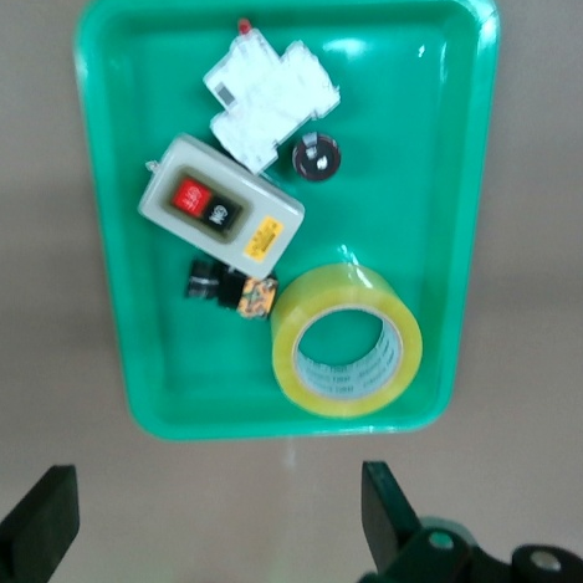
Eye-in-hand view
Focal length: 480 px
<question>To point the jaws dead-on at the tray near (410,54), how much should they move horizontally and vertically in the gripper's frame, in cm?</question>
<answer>right by 11.5; up by 20.4</answer>
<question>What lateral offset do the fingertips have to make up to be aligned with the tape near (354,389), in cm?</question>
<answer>right by 9.1</answer>
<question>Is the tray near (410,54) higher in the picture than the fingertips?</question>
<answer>yes</answer>
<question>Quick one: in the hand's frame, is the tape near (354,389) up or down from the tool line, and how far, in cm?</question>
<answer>down by 3.5</answer>
